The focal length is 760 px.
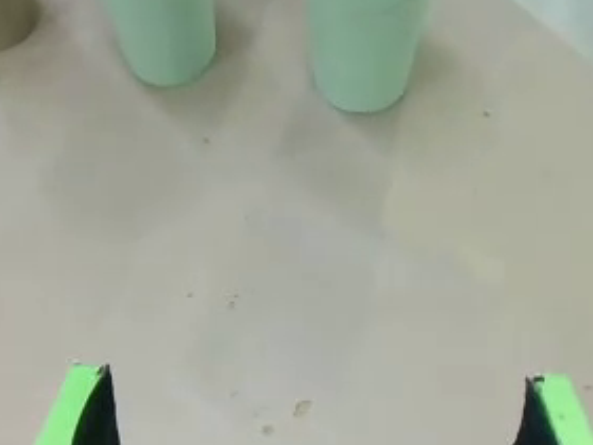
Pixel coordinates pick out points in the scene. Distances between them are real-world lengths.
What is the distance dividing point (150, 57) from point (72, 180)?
97mm

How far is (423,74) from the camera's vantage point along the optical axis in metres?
0.52

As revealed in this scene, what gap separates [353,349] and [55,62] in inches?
11.87

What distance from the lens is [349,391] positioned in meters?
0.42

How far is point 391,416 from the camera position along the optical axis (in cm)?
41.3

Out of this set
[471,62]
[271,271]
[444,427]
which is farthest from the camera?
[471,62]

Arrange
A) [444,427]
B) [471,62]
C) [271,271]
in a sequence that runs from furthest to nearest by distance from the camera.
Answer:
[471,62] → [271,271] → [444,427]

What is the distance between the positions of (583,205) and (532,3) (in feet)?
4.47

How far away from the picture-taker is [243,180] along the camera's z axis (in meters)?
0.48

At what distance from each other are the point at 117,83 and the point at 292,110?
127 millimetres

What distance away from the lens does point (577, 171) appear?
1.573 feet

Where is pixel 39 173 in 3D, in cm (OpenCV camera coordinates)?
(-17.3, -3.1, 48.9)

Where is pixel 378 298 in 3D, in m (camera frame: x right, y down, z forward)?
(0.049, 0.045, 0.444)

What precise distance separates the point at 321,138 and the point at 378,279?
0.346 ft

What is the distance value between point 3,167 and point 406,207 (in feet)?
0.89

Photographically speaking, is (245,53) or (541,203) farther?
(245,53)

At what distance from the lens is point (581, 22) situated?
5.421ft

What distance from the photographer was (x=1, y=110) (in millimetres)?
512

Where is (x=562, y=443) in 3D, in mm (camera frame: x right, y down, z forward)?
(40, 34, 107)

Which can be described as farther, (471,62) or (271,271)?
(471,62)

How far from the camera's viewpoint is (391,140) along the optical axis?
49.3 cm

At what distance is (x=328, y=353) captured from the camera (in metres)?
0.43

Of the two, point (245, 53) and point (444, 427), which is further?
point (245, 53)
